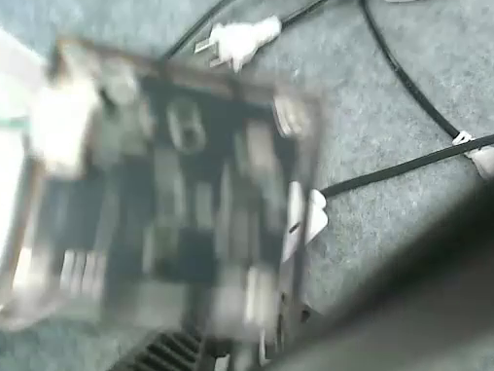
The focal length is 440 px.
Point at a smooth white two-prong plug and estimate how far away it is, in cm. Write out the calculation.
Position in the image: (235, 43)
Edge pixels: (227, 25), (254, 54)
Size in pixels = sqrt((254 - 227)^2 + (54 - 25)^2) = 40 px
True size: about 2.2 cm
Depth = focal length * true size / size in pixels = 440 * 2.2 / 40 = 24.2 cm
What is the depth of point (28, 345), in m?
0.198
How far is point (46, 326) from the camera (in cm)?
20.0
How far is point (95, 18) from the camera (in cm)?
24.0
